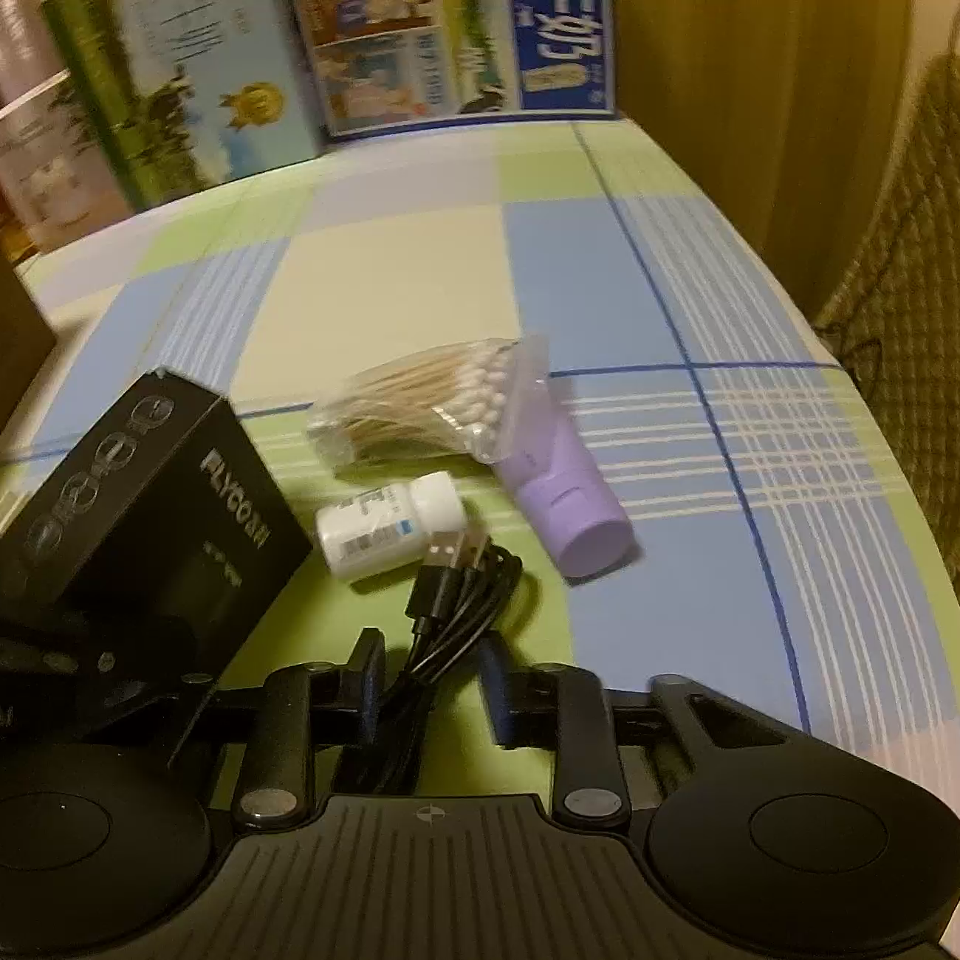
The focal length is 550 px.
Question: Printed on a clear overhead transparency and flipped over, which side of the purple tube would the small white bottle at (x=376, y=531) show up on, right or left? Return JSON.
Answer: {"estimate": "right"}

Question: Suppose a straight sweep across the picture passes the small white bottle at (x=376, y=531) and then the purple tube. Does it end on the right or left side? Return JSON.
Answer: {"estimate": "right"}

